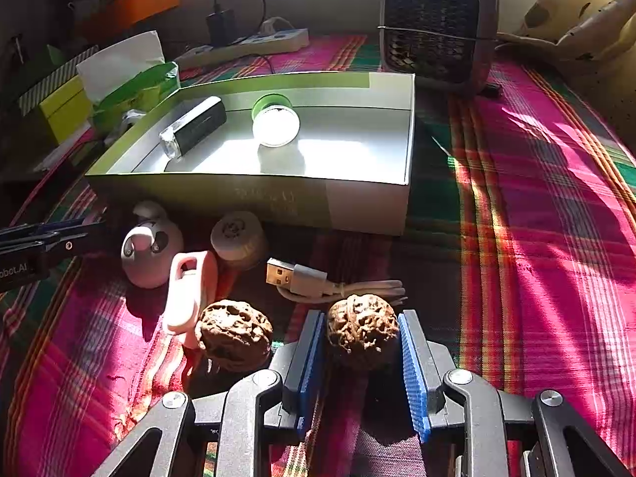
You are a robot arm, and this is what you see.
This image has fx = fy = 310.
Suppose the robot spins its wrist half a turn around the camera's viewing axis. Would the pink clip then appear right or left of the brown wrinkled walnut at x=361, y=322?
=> right
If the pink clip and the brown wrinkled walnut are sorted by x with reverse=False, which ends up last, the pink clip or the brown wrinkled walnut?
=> the brown wrinkled walnut
